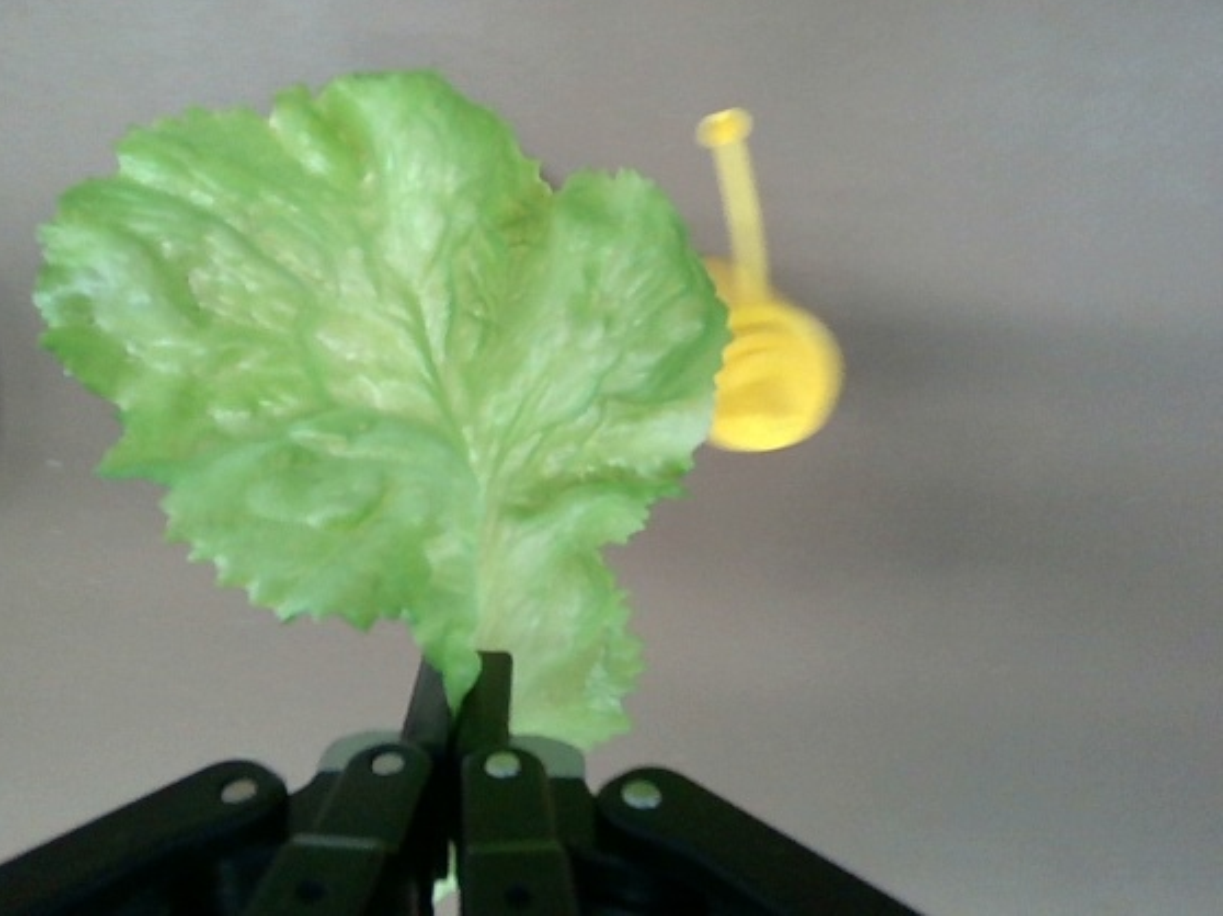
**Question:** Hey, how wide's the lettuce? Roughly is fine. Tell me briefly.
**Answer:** Best guess: 12 cm.

